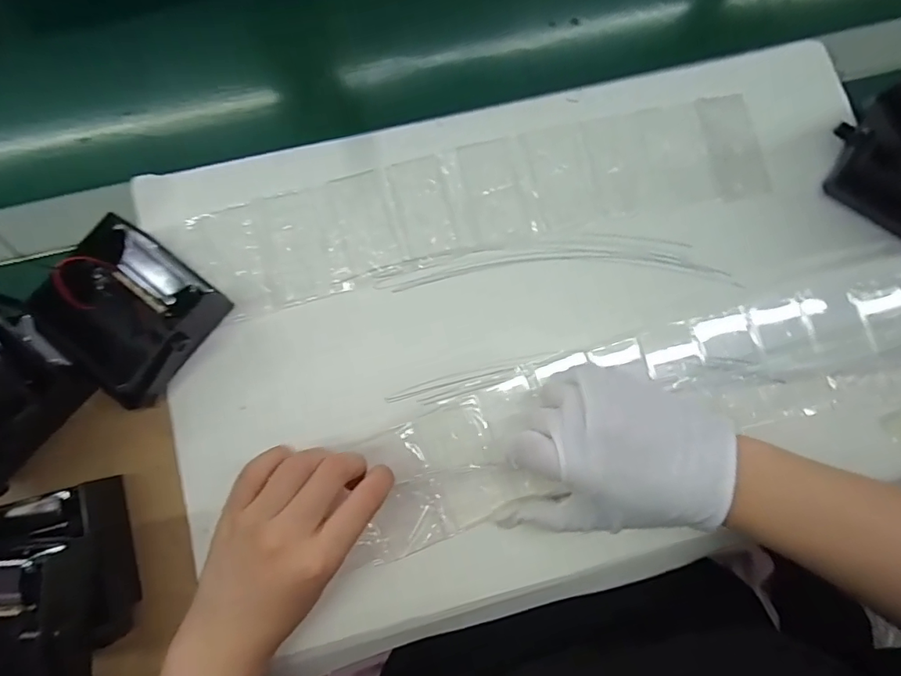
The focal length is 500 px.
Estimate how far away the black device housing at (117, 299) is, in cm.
32.5
